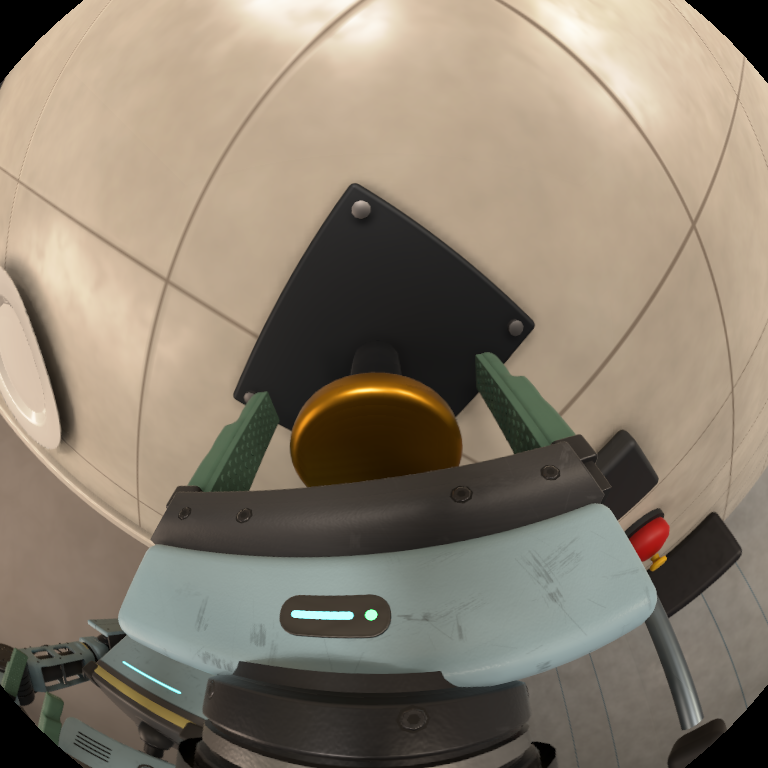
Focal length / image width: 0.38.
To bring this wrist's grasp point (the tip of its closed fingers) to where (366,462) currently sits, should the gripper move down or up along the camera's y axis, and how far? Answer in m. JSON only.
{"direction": "down", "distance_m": 0.024}

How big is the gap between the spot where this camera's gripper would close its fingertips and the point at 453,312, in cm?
6.5

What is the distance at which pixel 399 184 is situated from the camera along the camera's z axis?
0.14 metres

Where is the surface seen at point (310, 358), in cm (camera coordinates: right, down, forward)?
(-4.5, -1.5, 17.4)

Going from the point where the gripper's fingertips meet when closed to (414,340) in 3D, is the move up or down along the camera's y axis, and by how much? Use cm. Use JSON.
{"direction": "up", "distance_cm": 2.8}

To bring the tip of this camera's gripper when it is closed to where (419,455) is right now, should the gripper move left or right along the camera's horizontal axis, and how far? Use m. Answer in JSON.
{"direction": "right", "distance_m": 0.019}

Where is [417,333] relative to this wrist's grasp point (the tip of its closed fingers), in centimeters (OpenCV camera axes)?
(2.6, -3.2, 1.6)

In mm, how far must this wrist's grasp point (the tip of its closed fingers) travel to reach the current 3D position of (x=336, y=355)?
36

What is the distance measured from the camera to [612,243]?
0.14 meters

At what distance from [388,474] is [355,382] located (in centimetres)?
3.6

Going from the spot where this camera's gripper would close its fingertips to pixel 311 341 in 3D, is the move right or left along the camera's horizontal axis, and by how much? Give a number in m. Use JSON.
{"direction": "left", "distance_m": 0.036}

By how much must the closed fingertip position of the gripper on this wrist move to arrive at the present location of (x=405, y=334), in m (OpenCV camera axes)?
(0.019, -0.032, 0.016)

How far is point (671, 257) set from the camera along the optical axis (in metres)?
0.14

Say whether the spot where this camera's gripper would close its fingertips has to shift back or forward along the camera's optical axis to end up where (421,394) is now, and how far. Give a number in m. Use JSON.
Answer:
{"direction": "back", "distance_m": 0.065}

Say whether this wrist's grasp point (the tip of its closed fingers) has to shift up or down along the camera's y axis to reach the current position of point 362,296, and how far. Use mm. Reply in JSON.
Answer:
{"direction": "up", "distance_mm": 51}

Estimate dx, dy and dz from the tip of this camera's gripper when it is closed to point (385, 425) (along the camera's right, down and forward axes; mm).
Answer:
(7, 10, -62)

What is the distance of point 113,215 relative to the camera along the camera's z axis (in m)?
0.12

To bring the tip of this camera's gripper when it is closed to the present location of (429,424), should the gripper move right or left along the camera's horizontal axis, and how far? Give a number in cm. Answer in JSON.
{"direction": "right", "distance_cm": 2.1}

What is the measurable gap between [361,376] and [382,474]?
1.43 inches

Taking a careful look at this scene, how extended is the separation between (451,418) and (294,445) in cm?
5.3
